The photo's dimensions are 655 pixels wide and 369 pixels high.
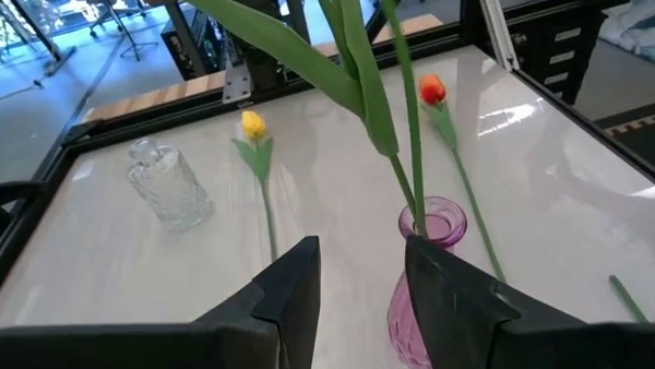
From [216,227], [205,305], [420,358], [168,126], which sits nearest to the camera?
[420,358]

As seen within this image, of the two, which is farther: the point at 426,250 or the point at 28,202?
the point at 28,202

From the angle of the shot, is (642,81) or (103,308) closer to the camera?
(103,308)

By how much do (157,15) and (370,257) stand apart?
14.211ft

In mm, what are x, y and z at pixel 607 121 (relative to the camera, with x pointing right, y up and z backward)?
(1377, 308, -1716)

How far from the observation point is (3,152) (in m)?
2.420

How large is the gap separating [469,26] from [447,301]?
65.4 cm

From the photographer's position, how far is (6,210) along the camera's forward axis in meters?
0.524

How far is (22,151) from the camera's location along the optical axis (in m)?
2.383

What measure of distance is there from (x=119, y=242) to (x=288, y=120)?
29.5 cm

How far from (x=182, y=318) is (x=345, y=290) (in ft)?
0.537

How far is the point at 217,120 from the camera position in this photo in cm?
61.3

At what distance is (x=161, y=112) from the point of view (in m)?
0.649

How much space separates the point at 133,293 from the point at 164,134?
1.048 ft

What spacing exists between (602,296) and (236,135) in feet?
1.628

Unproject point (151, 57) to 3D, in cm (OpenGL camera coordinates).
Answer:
(-161.3, 116.2, -324.3)

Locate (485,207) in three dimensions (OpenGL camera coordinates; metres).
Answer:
(0.167, -0.025, -0.372)

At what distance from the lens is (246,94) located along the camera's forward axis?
623mm

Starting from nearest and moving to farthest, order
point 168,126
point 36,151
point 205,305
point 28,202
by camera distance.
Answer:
point 205,305, point 28,202, point 168,126, point 36,151

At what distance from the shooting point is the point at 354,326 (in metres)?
0.307

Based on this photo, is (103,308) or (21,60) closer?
(103,308)

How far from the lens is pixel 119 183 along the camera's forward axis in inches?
20.94

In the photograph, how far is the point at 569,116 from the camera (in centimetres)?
44.9
